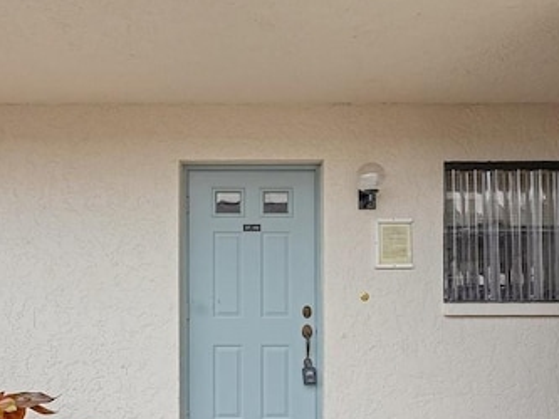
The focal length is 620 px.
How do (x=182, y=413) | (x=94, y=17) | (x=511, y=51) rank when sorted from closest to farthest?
(x=94, y=17) < (x=511, y=51) < (x=182, y=413)

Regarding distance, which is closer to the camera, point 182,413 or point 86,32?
point 86,32

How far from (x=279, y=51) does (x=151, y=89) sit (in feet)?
3.42

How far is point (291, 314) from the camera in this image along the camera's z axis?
4489 mm

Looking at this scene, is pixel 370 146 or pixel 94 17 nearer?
pixel 94 17

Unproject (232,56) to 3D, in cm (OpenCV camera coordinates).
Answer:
(-26, -84, 351)

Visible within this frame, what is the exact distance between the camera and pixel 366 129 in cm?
446

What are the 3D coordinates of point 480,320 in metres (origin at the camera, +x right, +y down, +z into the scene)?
(1.41, 0.79, 4.36)

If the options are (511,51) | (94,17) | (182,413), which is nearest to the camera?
(94,17)

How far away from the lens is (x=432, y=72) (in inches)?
151

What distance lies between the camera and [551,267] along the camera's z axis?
4.50 meters

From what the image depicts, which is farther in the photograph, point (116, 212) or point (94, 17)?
point (116, 212)

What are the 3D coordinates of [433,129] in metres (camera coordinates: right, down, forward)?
(1.09, -0.56, 4.49)

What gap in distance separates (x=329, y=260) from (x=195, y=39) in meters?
1.83

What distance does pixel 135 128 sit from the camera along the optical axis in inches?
173

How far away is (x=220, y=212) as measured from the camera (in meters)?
4.53

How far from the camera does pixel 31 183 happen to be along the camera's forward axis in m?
4.35

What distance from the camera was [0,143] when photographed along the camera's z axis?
14.3 feet

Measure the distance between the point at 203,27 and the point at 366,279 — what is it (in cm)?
211

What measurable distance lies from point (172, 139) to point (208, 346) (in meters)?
1.50

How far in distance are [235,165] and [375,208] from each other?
104cm

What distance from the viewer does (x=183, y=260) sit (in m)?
4.43

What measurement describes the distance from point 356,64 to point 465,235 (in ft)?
5.25
